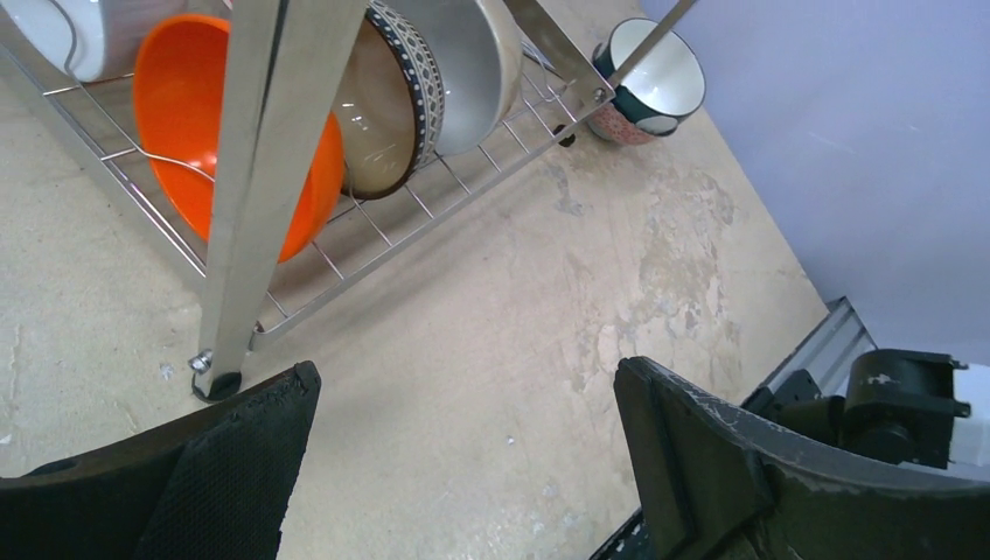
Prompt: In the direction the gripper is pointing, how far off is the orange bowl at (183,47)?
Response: About 147mm, forward only.

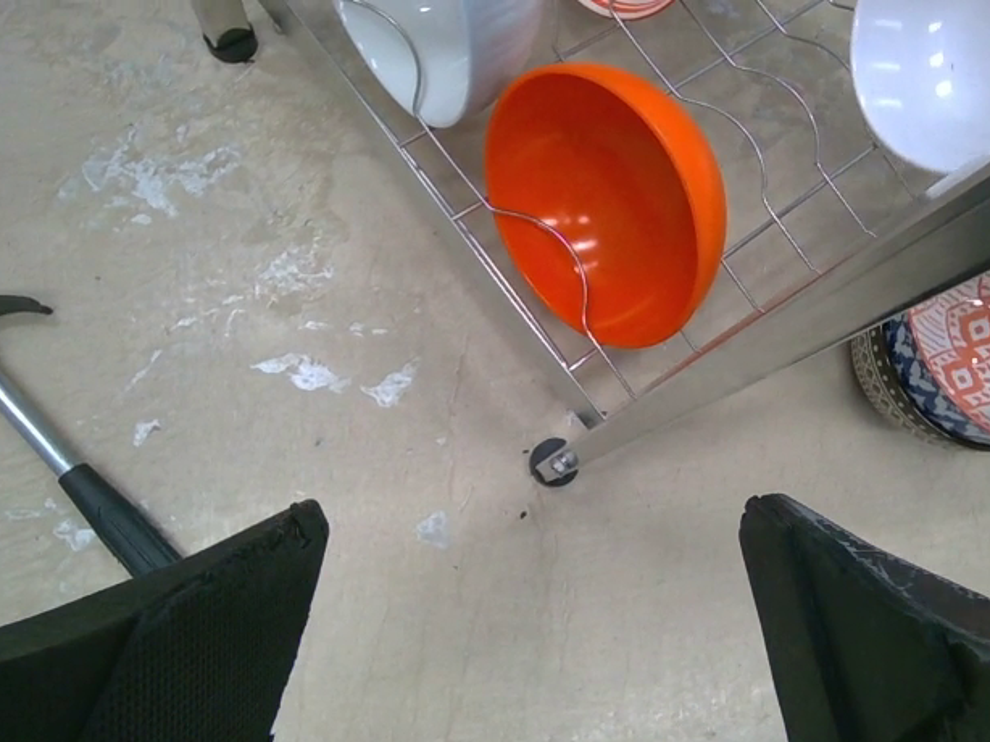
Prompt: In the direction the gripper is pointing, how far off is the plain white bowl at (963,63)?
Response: About 199mm, forward only.

